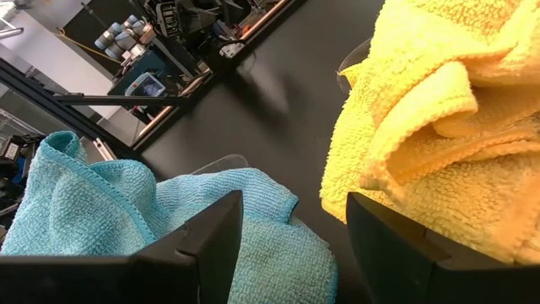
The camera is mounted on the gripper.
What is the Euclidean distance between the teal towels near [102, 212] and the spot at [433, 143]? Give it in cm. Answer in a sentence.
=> distance from the teal towels near [102, 212] to the spot at [433, 143] is roughly 14.3 cm
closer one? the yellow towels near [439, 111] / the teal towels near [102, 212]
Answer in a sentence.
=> For the yellow towels near [439, 111] versus the teal towels near [102, 212], closer to the camera is the yellow towels.
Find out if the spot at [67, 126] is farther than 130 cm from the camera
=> no
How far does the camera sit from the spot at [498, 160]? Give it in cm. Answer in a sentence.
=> The estimated depth of the spot at [498, 160] from the camera is 8.4 cm.
